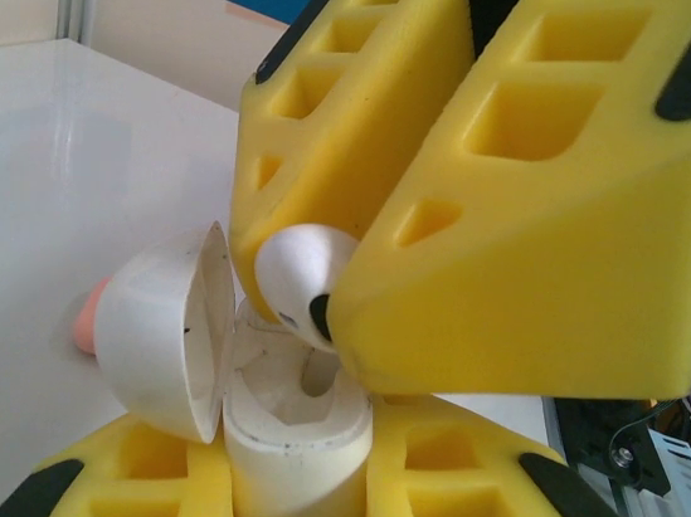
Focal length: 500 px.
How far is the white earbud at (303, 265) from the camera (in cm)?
6.2
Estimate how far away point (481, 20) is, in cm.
8.5
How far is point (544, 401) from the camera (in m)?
0.385
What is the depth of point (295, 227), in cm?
6.2
